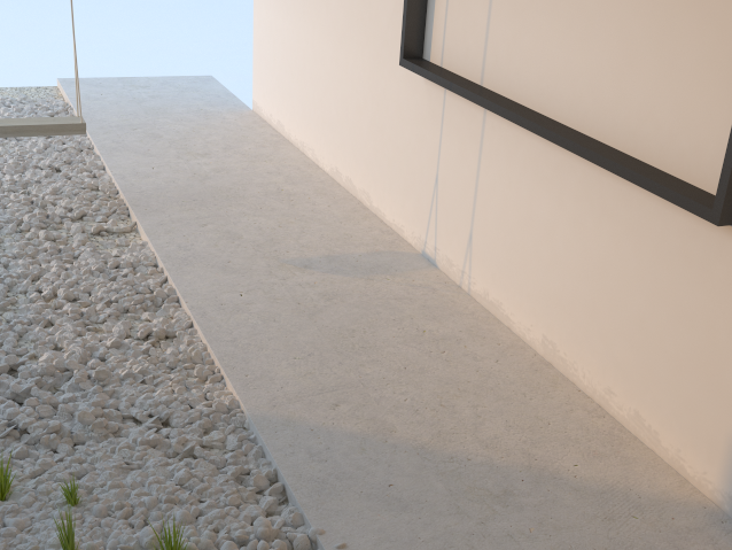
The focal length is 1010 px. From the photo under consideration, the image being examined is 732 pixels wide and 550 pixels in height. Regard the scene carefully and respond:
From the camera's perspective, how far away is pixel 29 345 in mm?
3448

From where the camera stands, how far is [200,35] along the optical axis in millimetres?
13096

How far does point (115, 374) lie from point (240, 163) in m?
2.42

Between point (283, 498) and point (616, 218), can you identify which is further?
point (616, 218)

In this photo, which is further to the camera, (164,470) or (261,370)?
(261,370)

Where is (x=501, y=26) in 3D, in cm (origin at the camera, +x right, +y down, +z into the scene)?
(46, -83, 355)

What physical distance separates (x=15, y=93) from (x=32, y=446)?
4544 mm

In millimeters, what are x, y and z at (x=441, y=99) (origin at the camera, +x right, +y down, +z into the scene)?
(294, -682, 4062)

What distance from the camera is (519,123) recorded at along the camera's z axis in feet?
10.9

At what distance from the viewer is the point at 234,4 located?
620 inches

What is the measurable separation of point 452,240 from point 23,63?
26.6 ft

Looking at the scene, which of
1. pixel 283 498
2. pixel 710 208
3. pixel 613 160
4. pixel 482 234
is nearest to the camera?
pixel 710 208

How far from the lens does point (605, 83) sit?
3019 millimetres

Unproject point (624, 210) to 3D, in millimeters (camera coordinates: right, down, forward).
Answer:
(755, -185, 3001)

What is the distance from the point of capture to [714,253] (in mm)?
2655

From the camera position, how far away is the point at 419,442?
2905 mm

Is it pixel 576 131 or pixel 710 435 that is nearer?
pixel 710 435

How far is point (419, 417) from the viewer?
3.04 m

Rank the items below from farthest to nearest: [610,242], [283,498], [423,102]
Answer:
[423,102] → [610,242] → [283,498]

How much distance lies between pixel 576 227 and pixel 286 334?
1047 mm

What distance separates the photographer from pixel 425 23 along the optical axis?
4.09 meters

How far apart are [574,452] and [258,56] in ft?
13.4

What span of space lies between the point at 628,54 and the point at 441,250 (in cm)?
142
